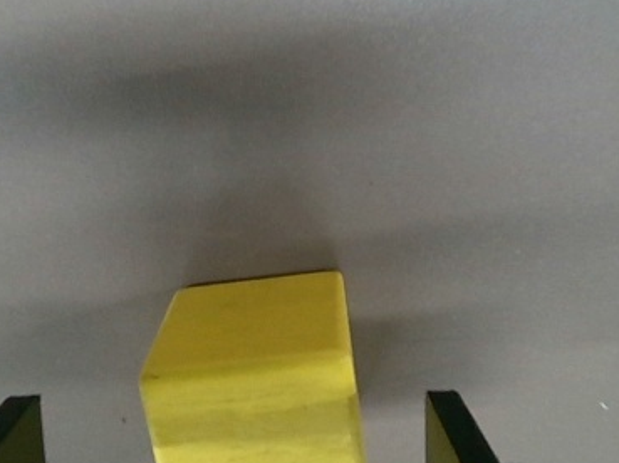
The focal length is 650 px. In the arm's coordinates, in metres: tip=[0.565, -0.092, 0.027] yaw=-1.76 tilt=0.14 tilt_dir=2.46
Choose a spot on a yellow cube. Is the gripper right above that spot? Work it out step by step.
Yellow cube: at (249, 374)
Where the gripper would land: (234, 405)
Error right in the image ≈ 0.005 m
Error up in the image ≈ 0.014 m
Image right, in the arm's axes = (cos(yaw), sin(yaw)) = (cos(-1.76), sin(-1.76)) = (-0.188, -0.982)
Image up, in the arm's axes = (-sin(yaw), cos(yaw)) = (0.982, -0.188)
Move = error right * image right + error up * image up = 0.005 * (-0.188, -0.982) + 0.014 * (0.982, -0.188) = (0.013, -0.008) m
Target = tip + move = (0.565, -0.092) + (0.013, -0.008) = (0.578, -0.100) m
Length of the move = sqrt(0.013^2 + (-0.008)^2) = 0.015 m
Lined up (within 0.02 m)? 0.015 < 0.02, so yes
